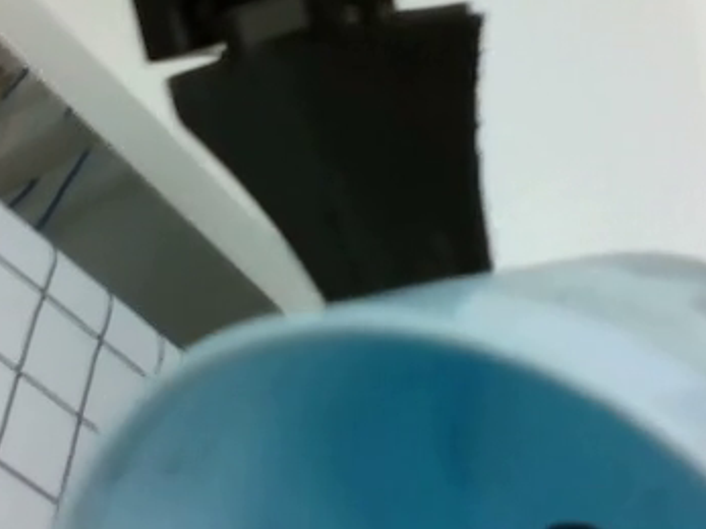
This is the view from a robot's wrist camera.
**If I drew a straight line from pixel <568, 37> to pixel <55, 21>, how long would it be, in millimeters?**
424

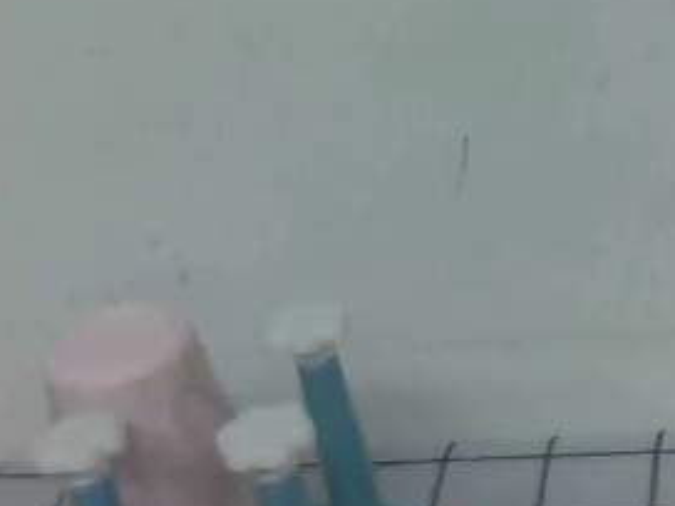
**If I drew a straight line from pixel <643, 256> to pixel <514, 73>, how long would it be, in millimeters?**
102

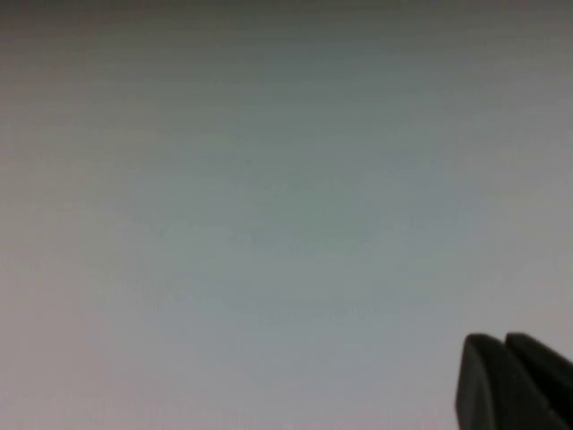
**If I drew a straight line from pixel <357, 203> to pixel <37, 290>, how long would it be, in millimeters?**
254

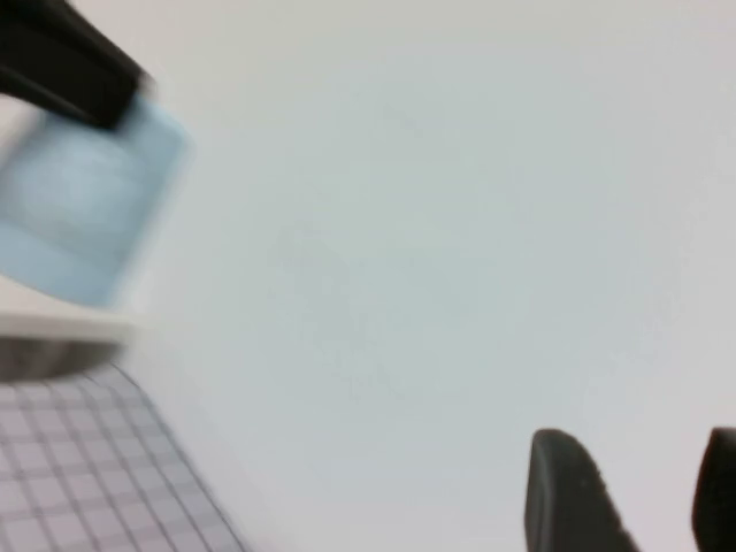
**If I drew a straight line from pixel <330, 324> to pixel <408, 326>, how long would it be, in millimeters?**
87

